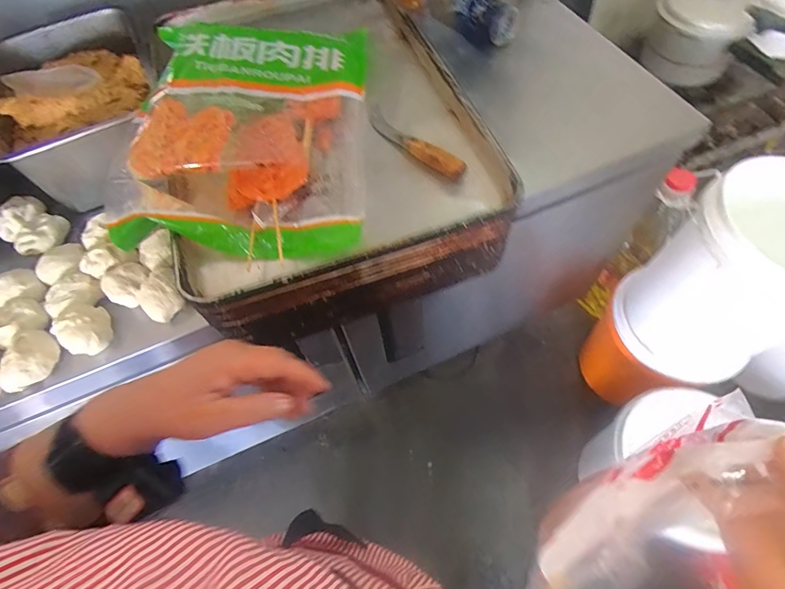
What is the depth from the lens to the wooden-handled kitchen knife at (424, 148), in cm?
56.3
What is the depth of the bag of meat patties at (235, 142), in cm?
56.0
